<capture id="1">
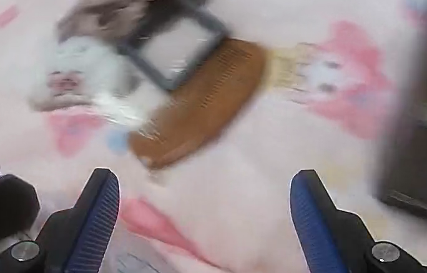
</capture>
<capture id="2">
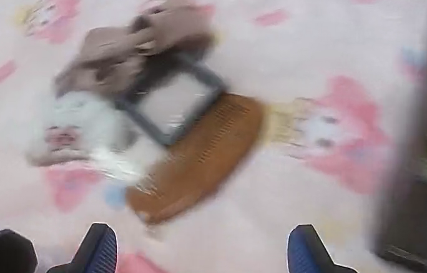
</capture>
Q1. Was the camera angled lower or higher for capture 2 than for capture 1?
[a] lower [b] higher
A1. [b]

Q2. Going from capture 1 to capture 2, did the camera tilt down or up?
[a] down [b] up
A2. [b]

